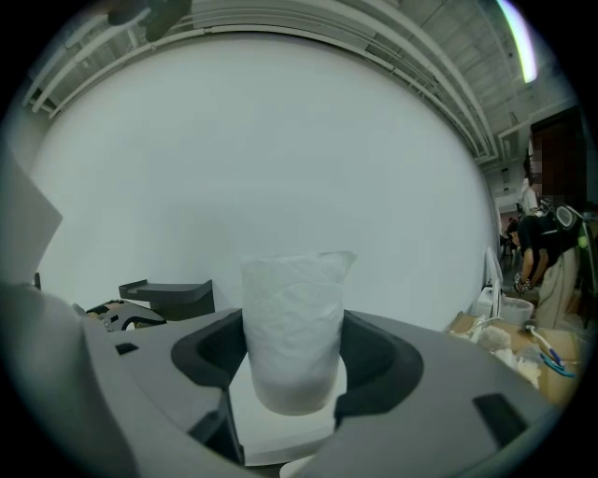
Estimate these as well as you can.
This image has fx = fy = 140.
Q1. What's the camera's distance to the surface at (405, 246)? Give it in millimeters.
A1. 424mm

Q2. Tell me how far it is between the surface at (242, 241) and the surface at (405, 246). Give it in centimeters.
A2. 51.3cm

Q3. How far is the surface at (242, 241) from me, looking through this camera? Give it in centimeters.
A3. 30.2cm

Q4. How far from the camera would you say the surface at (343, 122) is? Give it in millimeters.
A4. 396mm

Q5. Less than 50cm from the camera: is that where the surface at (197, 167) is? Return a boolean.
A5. true

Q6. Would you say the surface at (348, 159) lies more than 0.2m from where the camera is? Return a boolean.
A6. true

